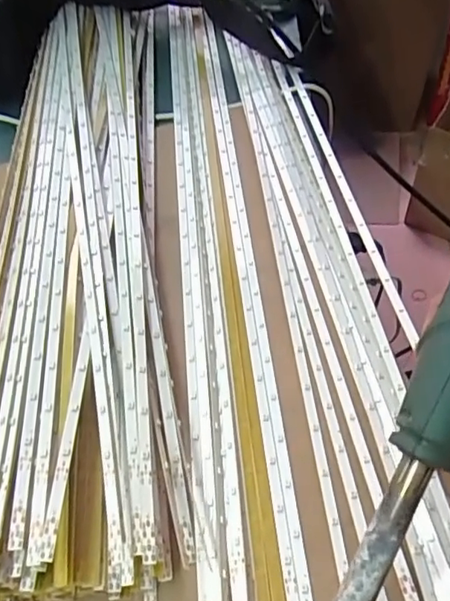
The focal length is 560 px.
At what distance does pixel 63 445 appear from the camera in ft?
0.88

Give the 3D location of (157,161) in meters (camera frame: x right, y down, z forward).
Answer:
(-0.051, -0.102, 0.434)

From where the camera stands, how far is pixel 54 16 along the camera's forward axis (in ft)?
1.75

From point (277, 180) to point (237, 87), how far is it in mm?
113

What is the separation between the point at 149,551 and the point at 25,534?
2.16 inches

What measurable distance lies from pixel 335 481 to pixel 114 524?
11.2cm

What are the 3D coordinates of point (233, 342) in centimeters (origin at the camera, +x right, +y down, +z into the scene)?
(0.5, 2.6, 33.5)

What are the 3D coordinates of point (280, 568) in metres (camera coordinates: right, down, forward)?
(0.026, 0.127, 0.256)

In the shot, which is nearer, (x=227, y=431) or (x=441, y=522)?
(x=441, y=522)

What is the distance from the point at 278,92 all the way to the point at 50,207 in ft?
0.68

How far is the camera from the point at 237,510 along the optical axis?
27.2 centimetres

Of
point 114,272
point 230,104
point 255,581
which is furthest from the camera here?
point 230,104

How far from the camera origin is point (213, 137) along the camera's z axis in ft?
1.48

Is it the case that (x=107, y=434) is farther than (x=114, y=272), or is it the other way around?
(x=114, y=272)

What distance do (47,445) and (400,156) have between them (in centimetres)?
119.2

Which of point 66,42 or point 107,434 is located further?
point 66,42

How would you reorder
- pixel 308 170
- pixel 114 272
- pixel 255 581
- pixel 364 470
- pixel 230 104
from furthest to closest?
1. pixel 230 104
2. pixel 308 170
3. pixel 114 272
4. pixel 364 470
5. pixel 255 581

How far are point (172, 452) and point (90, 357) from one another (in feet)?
0.22

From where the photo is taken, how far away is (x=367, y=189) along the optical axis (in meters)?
1.18

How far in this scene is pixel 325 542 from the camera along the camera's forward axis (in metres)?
0.26

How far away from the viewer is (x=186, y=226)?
0.40 m

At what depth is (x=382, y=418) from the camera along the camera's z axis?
0.29 m

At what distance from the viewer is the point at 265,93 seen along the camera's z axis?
462 millimetres
